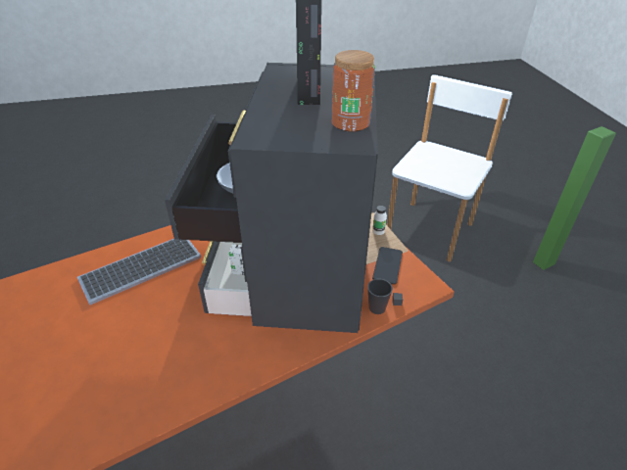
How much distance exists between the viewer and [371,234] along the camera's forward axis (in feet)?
5.387

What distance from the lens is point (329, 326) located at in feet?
4.291

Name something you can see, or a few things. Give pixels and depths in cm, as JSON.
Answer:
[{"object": "jar", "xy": [353, 90], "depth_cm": 95.6}, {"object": "bottle", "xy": [379, 220], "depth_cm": 159.9}, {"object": "phone", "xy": [388, 264], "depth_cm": 151.4}, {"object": "keyboard", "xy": [136, 269], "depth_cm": 148.2}]

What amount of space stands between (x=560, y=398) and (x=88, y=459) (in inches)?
72.58

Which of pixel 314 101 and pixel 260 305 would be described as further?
pixel 260 305

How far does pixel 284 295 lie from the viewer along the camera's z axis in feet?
4.066

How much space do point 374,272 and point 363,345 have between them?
83.4 cm

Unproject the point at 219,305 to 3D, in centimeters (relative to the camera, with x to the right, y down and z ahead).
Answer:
(-26.3, 19.7, 132.3)

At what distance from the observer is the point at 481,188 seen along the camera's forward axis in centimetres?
271.9

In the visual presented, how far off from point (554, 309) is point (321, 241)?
1792mm

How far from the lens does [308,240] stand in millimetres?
1108

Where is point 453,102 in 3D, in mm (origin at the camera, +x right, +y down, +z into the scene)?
(752, -715, 2535)

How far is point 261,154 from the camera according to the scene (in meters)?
0.966

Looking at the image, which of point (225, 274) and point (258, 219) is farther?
point (225, 274)

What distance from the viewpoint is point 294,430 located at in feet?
6.230

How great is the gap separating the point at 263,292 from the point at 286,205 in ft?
0.983

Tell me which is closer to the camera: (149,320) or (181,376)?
(181,376)

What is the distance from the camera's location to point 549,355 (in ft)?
7.136
